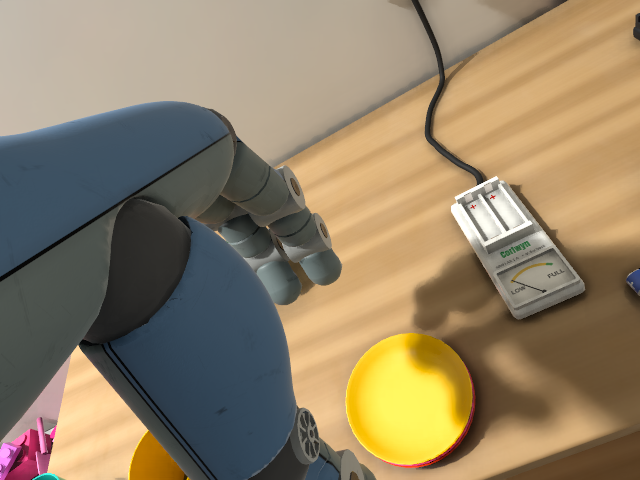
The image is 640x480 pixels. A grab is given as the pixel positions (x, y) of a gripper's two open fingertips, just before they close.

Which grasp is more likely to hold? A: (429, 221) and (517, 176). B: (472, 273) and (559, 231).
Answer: B

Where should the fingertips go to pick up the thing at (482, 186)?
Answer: [[466, 265], [555, 223]]

